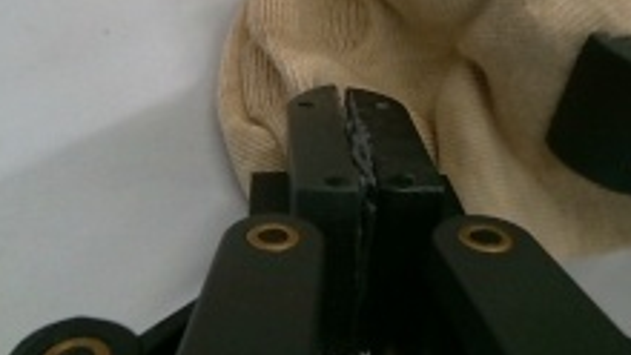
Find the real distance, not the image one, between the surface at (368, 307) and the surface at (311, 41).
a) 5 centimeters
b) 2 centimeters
a)
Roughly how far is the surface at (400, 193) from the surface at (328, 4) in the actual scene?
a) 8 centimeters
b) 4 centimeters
b)
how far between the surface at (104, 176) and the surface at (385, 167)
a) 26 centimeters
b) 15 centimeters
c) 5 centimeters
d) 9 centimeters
c)
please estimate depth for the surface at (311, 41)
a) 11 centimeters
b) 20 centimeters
a)
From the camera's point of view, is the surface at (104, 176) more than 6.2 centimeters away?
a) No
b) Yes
b)
